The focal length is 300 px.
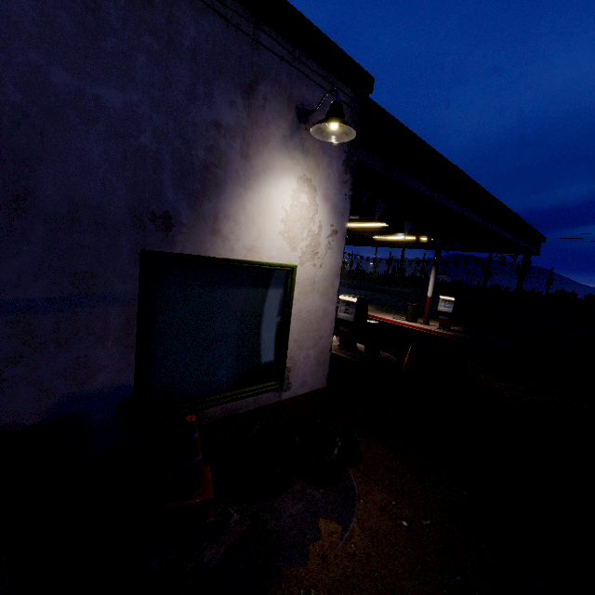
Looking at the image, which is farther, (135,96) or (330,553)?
(330,553)

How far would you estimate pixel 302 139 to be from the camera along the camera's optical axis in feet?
11.1

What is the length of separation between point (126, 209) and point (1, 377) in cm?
144

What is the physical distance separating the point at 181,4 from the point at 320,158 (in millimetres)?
1843

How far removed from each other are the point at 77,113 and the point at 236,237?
1.48 meters

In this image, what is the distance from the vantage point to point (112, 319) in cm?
240

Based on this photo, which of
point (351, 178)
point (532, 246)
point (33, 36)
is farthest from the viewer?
point (532, 246)

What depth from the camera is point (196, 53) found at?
2.49 metres

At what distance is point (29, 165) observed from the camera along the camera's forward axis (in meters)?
1.94

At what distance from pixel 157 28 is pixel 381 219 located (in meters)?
8.70

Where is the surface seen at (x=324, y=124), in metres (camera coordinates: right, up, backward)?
(0.28, 1.74, -2.99)

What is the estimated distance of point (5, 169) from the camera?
187 centimetres

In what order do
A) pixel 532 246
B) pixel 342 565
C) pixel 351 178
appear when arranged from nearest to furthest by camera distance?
pixel 342 565
pixel 351 178
pixel 532 246

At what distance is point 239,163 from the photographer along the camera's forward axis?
2.92 metres

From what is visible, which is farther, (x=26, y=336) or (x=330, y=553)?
(x=330, y=553)

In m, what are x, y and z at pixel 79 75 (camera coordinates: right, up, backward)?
(-1.49, 1.51, -2.03)

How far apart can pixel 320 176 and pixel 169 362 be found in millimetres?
2713

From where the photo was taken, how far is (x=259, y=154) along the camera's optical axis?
305 centimetres

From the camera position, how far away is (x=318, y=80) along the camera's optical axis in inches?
134

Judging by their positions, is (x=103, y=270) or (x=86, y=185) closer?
(x=86, y=185)

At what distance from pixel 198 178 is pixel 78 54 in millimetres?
1054

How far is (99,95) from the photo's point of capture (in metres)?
2.12

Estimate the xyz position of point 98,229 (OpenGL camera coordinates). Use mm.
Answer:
(-1503, 515, -2242)
